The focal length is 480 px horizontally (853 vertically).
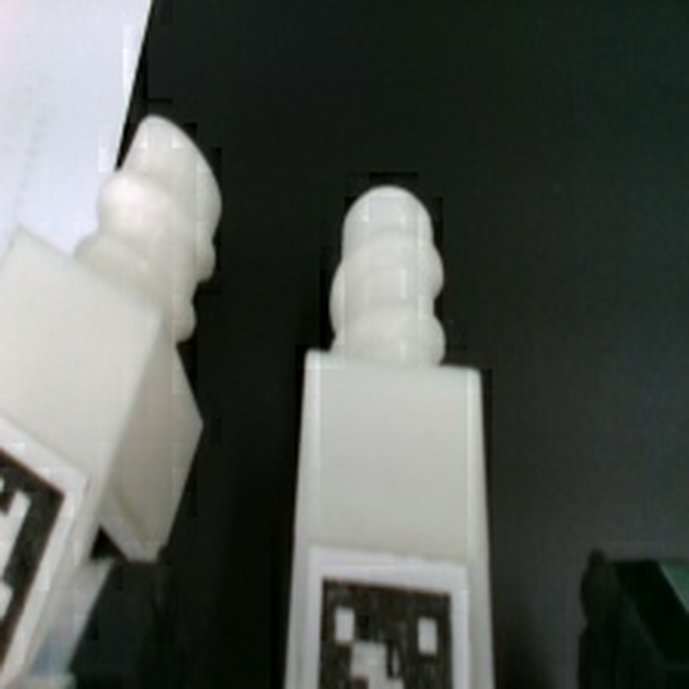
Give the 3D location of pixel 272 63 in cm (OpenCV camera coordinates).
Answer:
(-2.2, -4.4, 13.8)

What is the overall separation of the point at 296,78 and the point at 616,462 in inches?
3.89

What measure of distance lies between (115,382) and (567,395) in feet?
0.319

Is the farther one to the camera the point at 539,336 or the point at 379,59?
the point at 379,59

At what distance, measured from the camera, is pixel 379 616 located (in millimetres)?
71

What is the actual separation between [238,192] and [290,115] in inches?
0.77

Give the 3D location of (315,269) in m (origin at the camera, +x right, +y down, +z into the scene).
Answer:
(-0.009, -0.010, 0.122)

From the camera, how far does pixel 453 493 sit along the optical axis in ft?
0.250

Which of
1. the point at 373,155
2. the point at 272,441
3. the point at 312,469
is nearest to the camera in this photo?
the point at 312,469

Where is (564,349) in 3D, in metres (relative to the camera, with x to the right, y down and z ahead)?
(0.053, 0.001, 0.119)

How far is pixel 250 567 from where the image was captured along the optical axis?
4.06 inches

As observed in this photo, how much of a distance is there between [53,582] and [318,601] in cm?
3.8

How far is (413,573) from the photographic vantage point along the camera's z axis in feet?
0.239

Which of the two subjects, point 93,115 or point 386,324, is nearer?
point 386,324

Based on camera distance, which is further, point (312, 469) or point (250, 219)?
point (250, 219)

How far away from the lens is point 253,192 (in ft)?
0.417

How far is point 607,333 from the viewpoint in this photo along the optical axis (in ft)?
0.396

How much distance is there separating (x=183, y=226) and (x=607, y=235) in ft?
0.346

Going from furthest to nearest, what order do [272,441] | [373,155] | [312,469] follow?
[373,155] > [272,441] > [312,469]

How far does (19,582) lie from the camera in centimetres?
6.9

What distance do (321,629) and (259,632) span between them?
0.034 metres

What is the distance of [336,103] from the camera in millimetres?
136

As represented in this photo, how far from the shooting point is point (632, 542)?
0.107 meters
